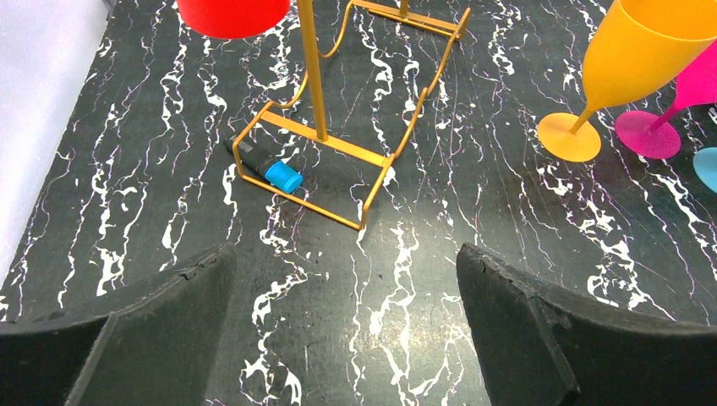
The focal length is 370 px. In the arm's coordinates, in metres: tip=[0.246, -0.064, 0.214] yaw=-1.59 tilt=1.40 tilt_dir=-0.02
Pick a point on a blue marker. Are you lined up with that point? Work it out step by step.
Blue marker: pixel (275, 171)
Where the gripper would land if lowered straight down: (344, 340)
Offset right in the picture ≈ -0.076 m
Offset up in the picture ≈ 0.169 m
Picture right, in the arm's axes = (cos(yaw), sin(yaw)) = (cos(-1.59), sin(-1.59)) = (-0.019, -1.000)
Picture up, in the arm's axes = (-sin(yaw), cos(yaw)) = (1.000, -0.019)
Move = offset right × picture right + offset up × picture up = -0.076 × (-0.019, -1.000) + 0.169 × (1.000, -0.019) = (0.170, 0.073) m
New position = tip + move = (0.246, -0.064) + (0.170, 0.073) = (0.416, 0.009) m
Length of the move = √(0.170² + 0.073²) = 0.185 m
Lined up (within 0.02 m)? 0.185 ≥ 0.02, so no
